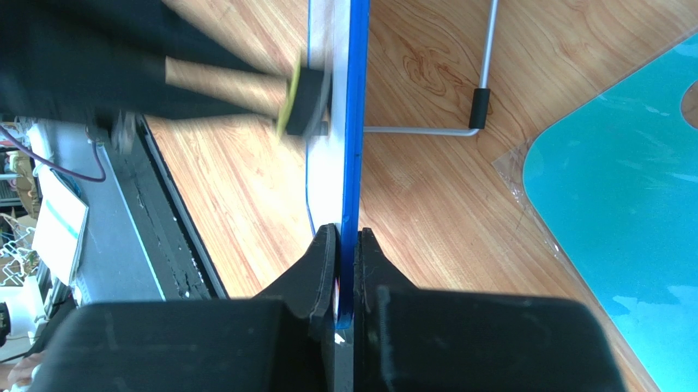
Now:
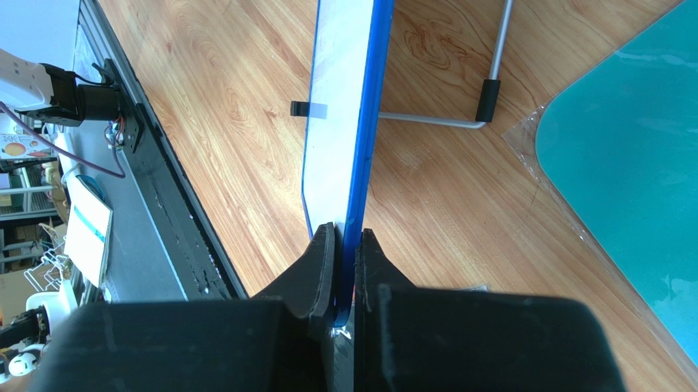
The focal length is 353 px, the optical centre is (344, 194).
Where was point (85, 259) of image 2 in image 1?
[55, 256]
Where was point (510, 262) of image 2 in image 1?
[493, 282]
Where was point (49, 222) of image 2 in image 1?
[11, 212]
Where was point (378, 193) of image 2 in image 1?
[369, 208]
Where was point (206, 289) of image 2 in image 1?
[187, 293]
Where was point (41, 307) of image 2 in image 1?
[3, 304]
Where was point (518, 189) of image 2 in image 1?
[505, 214]
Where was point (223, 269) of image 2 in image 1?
[206, 274]
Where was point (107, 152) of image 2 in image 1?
[86, 151]
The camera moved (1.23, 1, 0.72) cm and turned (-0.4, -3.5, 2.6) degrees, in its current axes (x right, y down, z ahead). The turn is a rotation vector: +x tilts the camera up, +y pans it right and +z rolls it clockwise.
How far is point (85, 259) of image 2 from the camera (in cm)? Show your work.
In image 1: (55, 256)
Lens distortion: small
Without the rotation = (55, 256) rotated by (0.4, 3.5, -2.6) degrees = (93, 263)
Shift in x = 93 - 85 = 8 px, too small to triangulate
Depth: about 88.0 cm
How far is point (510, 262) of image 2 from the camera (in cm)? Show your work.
In image 1: (493, 282)
Lens distortion: small
Without the rotation = (493, 282) rotated by (0.4, 3.5, -2.6) degrees = (523, 274)
Shift in x = 523 - 510 = 13 px
Pixels from centre = 523 - 344 = 179 px
Depth = (focal length * move right - pixels from centre * move ahead) / shift = (353 * 1.23 - 179 * 0.72) / 13 = (434.19 - 128.88) / 13 = 305.31 / 13 = 23.5 cm
